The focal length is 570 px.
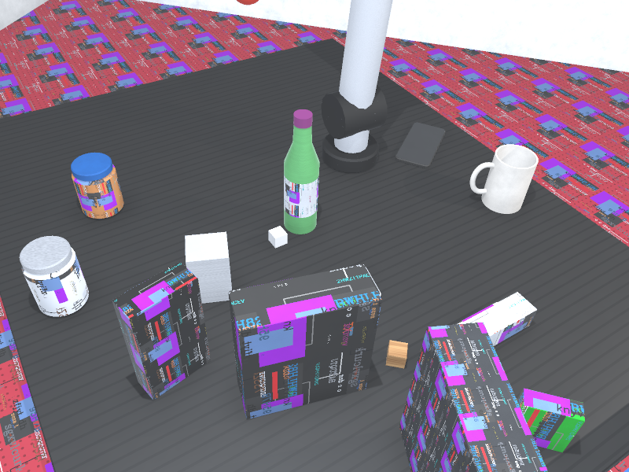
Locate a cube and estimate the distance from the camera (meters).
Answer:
(396, 354), 0.816 meters

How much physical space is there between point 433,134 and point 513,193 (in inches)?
10.89

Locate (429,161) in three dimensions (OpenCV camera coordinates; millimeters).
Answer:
(242, -156, 1193)

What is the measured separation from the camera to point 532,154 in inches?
41.65

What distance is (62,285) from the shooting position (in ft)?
2.73

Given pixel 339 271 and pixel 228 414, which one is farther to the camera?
pixel 228 414

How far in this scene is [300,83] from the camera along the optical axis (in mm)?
1429

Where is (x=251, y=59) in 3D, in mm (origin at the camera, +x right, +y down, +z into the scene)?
(-169, -470, 1514)

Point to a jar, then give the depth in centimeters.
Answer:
(54,275), 81.5 centimeters

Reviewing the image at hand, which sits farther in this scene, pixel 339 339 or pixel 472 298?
pixel 472 298

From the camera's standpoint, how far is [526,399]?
70.8 centimetres

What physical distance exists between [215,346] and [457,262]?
44.0cm

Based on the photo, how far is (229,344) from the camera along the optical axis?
2.788 ft

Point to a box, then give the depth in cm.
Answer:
[303,338], 67.5 cm

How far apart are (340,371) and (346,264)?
26.3 cm

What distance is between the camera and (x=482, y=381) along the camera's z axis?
56.7 cm

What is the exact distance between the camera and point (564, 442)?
0.73 meters

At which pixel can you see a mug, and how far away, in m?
(506, 178), 1.041 m

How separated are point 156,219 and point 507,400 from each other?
71.3cm

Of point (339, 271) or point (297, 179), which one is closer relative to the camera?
point (339, 271)

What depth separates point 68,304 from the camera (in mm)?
859
